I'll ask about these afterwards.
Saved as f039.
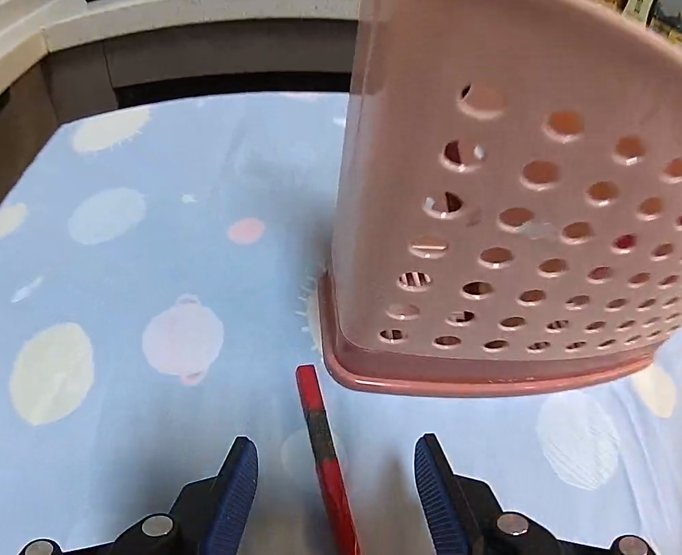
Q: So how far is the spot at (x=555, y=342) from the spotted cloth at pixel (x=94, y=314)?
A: 19.3 cm
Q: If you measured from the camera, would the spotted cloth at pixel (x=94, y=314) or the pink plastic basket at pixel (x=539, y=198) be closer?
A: the pink plastic basket
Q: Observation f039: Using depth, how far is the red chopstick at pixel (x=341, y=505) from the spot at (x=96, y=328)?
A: 12.7 cm
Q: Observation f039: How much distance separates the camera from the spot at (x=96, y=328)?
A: 16.2 cm
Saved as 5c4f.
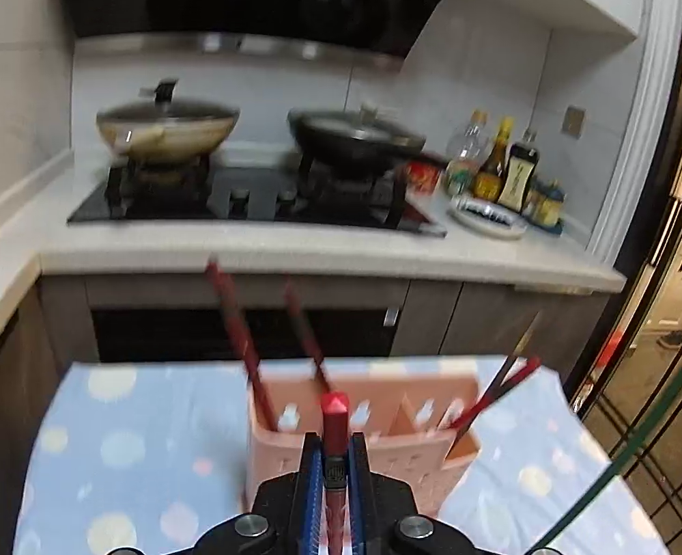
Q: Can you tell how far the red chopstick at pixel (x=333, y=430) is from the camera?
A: 10.3 cm
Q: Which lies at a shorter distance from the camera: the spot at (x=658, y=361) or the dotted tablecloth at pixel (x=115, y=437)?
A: the dotted tablecloth at pixel (x=115, y=437)
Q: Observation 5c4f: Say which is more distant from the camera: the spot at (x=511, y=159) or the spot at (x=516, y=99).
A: the spot at (x=516, y=99)
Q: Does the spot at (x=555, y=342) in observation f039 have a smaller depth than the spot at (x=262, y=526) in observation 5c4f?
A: no
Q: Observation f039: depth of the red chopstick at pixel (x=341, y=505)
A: 12.7 cm
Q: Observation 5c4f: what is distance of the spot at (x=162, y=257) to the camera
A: 62.8 cm
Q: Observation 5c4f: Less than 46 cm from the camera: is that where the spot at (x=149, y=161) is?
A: no
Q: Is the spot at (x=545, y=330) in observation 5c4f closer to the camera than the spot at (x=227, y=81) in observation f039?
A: no
